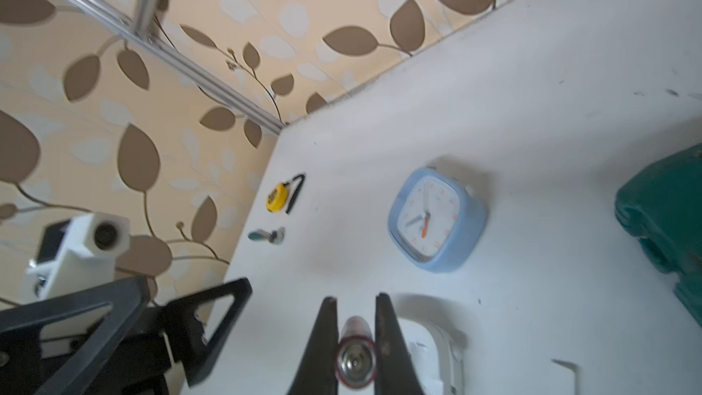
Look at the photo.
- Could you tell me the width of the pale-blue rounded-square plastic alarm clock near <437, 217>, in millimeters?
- ~97 millimeters.
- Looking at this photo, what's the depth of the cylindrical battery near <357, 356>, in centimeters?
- ~7.8 centimeters.
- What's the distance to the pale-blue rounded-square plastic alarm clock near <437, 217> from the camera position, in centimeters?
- ~28.3 centimeters.
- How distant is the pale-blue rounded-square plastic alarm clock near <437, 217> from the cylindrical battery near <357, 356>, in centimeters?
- ~22.4 centimeters.
